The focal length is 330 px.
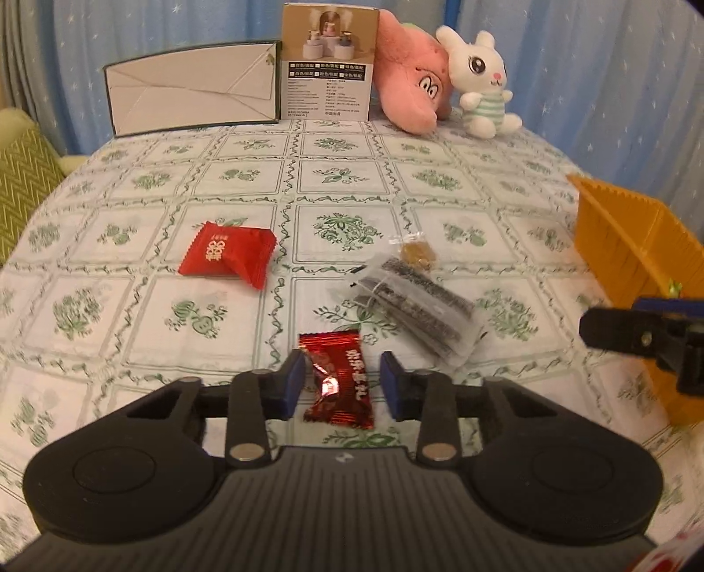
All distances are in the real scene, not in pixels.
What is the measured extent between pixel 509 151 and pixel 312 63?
0.324 meters

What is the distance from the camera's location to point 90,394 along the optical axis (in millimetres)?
137

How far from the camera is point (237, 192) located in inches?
11.17

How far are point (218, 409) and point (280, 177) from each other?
0.259 metres

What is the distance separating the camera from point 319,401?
0.486 ft

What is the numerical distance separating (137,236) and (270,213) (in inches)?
4.58

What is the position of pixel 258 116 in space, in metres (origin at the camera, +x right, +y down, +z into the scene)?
(-0.120, -0.228, 0.415)

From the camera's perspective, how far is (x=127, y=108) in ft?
1.198

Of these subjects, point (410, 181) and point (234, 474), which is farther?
point (410, 181)

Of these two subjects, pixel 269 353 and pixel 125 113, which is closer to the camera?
pixel 269 353

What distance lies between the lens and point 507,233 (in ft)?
0.899

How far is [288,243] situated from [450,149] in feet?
0.932

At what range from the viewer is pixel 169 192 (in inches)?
11.03

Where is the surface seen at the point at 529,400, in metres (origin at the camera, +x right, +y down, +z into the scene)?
(0.052, 0.034, 0.077)

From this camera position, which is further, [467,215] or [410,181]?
[410,181]

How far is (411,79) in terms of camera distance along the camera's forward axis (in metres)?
0.413

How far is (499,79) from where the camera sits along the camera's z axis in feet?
1.304

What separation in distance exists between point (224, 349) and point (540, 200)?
359mm

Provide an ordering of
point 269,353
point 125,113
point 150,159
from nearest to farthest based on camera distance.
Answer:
point 269,353 → point 150,159 → point 125,113

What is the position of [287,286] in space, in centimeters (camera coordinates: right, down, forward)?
(-3.7, 0.5, 21.1)

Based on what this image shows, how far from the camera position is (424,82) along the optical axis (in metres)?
0.423

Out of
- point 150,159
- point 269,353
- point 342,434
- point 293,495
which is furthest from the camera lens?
point 150,159

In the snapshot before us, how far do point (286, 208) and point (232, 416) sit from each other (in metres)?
0.221
